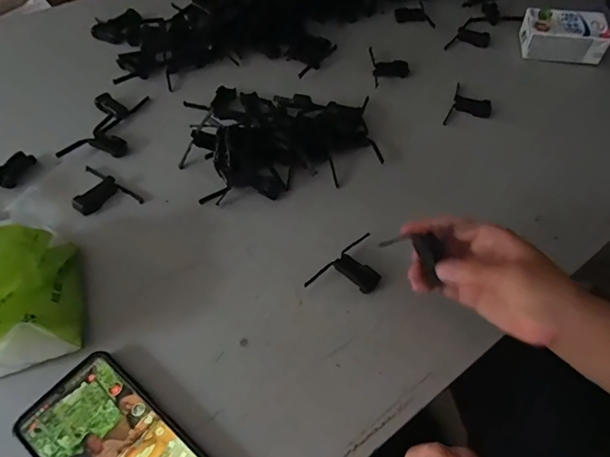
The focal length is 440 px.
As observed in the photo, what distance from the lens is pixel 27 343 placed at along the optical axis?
34.9cm

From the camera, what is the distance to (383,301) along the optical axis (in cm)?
39.8

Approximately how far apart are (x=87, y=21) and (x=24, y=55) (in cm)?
10.6

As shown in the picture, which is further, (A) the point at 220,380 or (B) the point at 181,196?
(B) the point at 181,196

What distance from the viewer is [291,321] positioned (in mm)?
401

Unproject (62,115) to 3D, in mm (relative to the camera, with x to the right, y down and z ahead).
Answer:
(-301, -141, 571)

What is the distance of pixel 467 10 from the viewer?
2.251 ft

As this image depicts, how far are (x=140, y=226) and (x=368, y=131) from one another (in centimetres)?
28.0

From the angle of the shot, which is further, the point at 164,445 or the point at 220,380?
the point at 220,380

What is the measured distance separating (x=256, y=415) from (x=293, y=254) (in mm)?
154

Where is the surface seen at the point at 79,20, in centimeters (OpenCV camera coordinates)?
(-35.0, -32.6, 71.2)

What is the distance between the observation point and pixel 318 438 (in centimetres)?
34.4

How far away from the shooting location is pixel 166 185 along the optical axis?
498 mm

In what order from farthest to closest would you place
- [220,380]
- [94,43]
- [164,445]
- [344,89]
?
[94,43] → [344,89] → [220,380] → [164,445]

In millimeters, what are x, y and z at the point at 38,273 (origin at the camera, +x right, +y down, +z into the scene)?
(-218, 38, 378)

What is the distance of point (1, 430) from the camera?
372mm

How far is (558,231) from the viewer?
444 millimetres

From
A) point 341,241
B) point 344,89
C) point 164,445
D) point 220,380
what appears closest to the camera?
point 164,445

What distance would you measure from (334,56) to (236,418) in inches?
19.17

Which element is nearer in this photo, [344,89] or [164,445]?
[164,445]

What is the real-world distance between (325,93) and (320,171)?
139 mm

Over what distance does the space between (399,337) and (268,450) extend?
0.461 ft

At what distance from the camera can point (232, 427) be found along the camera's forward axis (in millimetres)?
351
